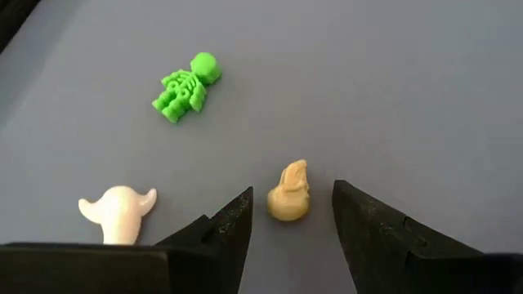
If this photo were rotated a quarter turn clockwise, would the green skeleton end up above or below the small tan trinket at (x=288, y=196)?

above

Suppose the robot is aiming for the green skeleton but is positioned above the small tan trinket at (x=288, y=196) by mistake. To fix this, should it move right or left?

left

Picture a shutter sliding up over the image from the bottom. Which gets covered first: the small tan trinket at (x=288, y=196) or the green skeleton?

the small tan trinket

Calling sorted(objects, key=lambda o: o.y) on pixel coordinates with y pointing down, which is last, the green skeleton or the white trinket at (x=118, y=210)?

the white trinket

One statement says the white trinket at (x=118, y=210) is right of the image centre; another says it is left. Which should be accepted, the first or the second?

the second

